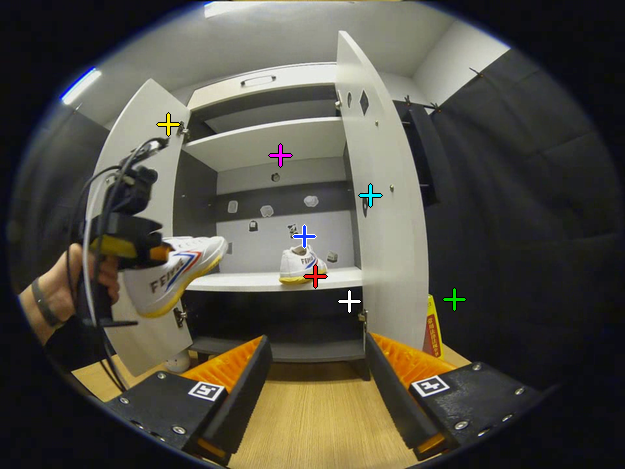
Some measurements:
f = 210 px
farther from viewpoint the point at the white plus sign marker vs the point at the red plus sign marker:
the point at the white plus sign marker
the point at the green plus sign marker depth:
32 inches
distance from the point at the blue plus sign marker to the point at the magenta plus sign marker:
14 inches
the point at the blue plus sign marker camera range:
30 inches
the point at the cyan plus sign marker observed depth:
12 inches
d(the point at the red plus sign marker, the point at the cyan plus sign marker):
11 inches
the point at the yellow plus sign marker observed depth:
16 inches
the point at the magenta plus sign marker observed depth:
28 inches
